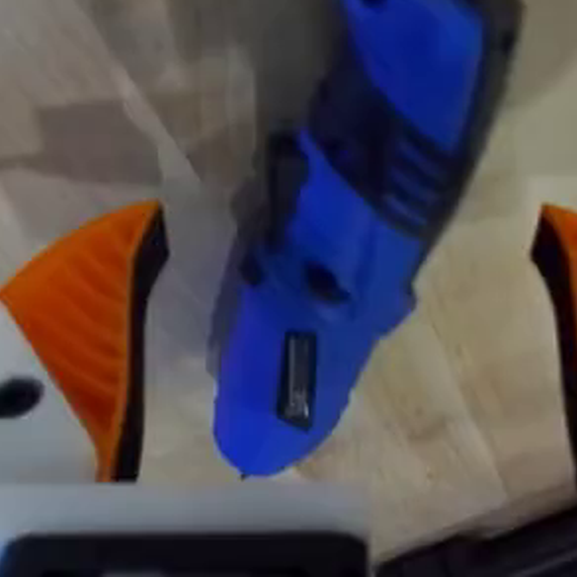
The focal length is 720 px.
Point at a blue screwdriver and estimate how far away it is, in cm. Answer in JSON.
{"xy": [370, 182], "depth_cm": 17.2}
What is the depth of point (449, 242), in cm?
27.2
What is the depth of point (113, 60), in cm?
18.6
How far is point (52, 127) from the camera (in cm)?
19.6
